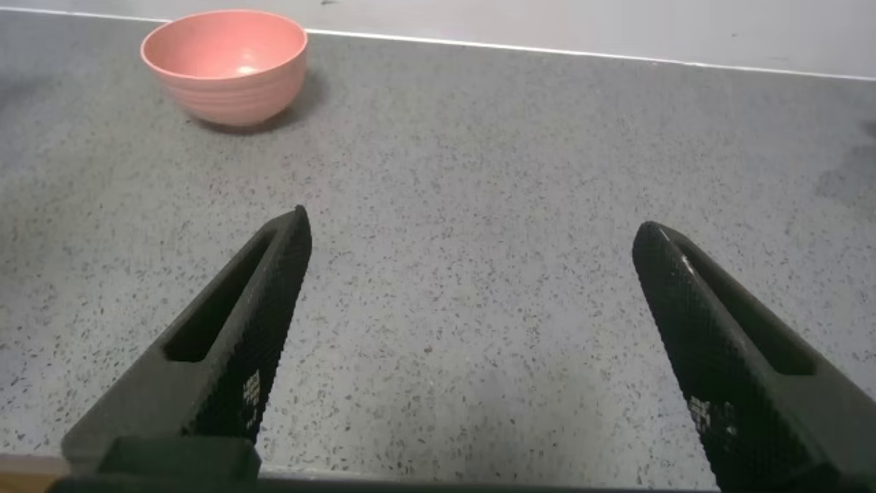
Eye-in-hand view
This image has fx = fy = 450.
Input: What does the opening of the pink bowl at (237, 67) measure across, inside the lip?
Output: ~13.3 cm
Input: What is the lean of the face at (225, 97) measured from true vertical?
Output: ~14°
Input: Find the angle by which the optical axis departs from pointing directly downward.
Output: ~44°
